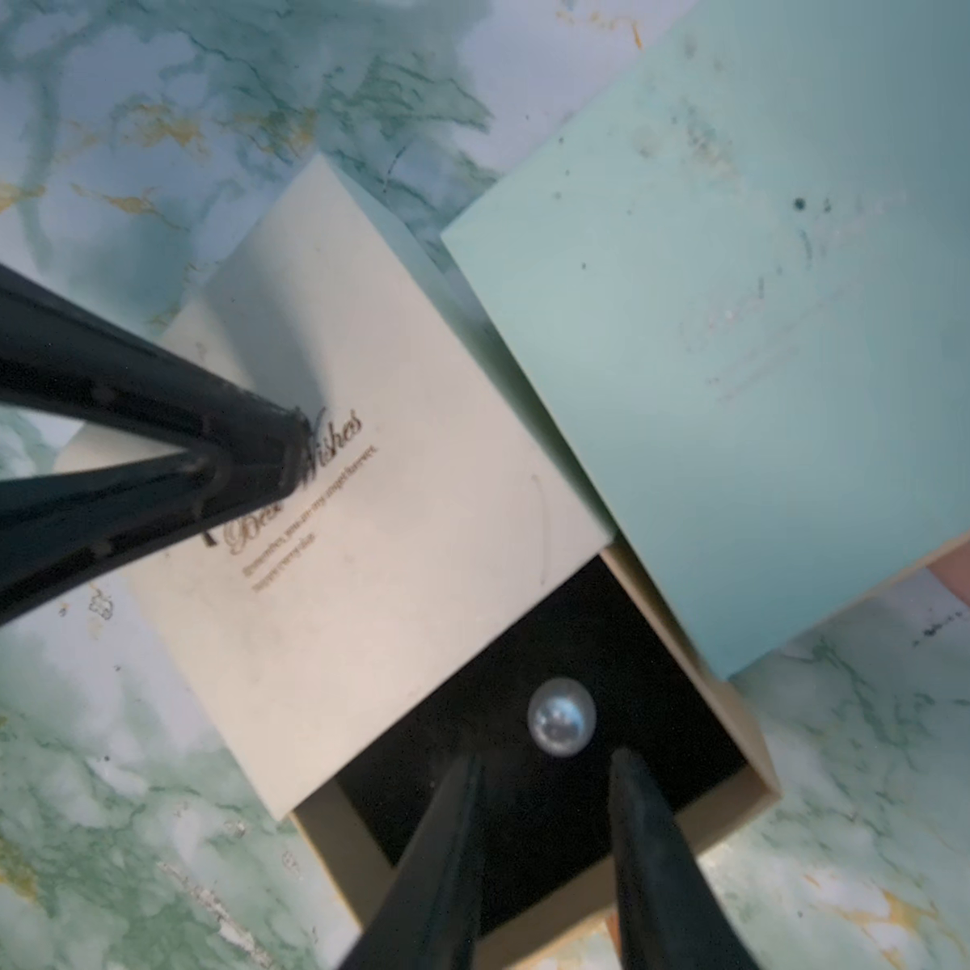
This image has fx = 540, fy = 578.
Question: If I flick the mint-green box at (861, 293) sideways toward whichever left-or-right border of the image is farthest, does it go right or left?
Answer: Left.

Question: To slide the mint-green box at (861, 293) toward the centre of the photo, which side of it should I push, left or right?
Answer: Right.

